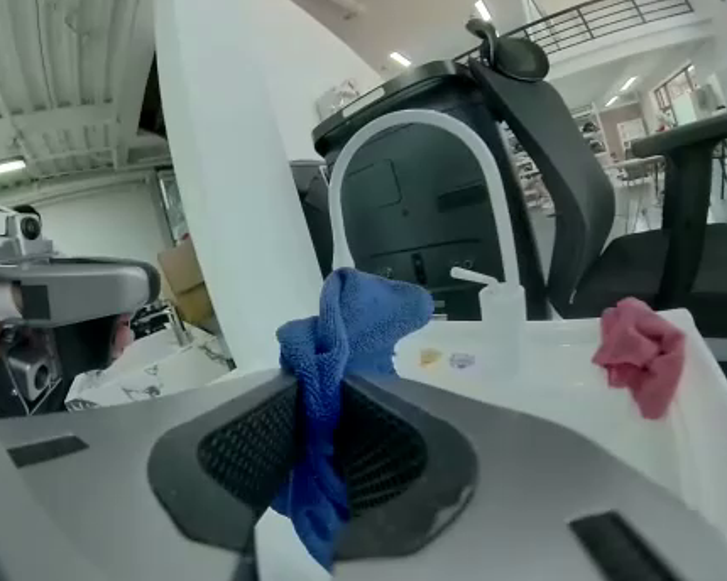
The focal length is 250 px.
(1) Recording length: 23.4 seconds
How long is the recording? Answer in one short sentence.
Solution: The recording is 23.4 seconds long.
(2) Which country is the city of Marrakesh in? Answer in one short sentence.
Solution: Marrakesh is in Morocco.
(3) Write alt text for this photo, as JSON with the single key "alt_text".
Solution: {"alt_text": "A robot gripper holds a blue cloth over a white surface, with a pink cloth to the right and a large indoor room behind."}
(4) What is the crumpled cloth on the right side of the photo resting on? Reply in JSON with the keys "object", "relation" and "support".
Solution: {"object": "pink cloth", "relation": "on", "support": "white surface"}
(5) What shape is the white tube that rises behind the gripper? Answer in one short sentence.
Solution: It is bent into an arch, like an upside-down U.
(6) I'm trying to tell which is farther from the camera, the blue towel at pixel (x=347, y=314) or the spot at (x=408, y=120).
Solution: The spot at (x=408, y=120)
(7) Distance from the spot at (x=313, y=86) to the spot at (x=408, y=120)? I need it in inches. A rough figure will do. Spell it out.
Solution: Eighty-eight inches
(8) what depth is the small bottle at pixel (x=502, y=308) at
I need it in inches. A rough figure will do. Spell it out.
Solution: Twelve inches
